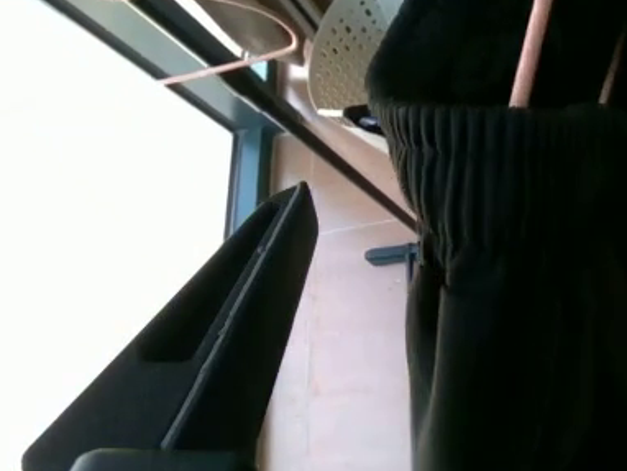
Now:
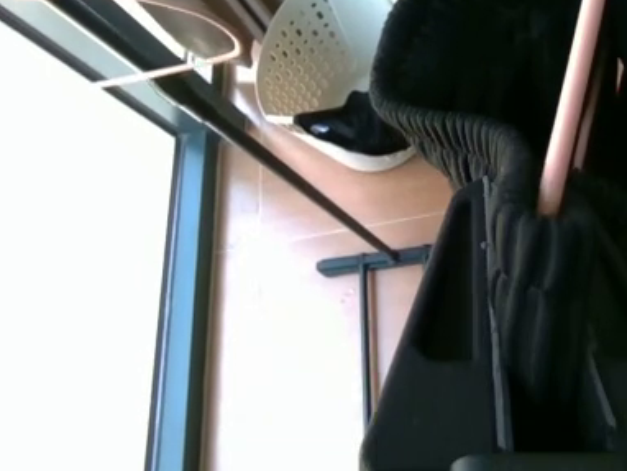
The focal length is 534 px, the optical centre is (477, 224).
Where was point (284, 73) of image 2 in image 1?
[334, 69]
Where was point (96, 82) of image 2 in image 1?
[159, 80]
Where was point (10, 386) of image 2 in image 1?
[91, 362]
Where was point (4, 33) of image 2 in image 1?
[84, 38]
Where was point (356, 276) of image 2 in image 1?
[403, 265]
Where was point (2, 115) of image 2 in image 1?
[82, 114]
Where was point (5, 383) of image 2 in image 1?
[87, 358]
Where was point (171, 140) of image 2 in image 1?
[229, 136]
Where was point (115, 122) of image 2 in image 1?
[179, 119]
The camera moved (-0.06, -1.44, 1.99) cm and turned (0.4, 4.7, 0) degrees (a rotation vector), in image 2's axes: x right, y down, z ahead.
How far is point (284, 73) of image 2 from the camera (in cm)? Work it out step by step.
Match in image 1: (334, 69)
Lens distortion: small
With the camera's turn undone = (334, 69) rotated by (-0.4, -4.7, 0) degrees = (286, 69)
Parallax in y = 69 - 73 = -4 px, too small to triangulate
Depth by eye: about 130.9 cm
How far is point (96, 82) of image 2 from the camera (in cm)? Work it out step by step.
Match in image 1: (159, 80)
Lens distortion: too large to triangulate
Depth by eye: about 125.1 cm
